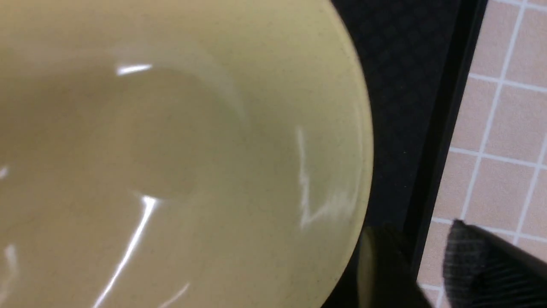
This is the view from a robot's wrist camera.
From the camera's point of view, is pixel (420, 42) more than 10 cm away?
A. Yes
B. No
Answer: A. Yes
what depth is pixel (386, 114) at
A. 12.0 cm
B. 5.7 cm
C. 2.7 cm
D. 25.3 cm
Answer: D. 25.3 cm
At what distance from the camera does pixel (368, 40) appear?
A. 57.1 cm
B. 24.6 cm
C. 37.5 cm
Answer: B. 24.6 cm
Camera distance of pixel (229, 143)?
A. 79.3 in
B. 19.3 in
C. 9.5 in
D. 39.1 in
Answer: C. 9.5 in
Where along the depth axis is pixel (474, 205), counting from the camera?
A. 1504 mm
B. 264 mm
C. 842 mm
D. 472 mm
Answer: B. 264 mm
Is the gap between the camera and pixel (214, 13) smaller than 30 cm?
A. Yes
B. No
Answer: A. Yes
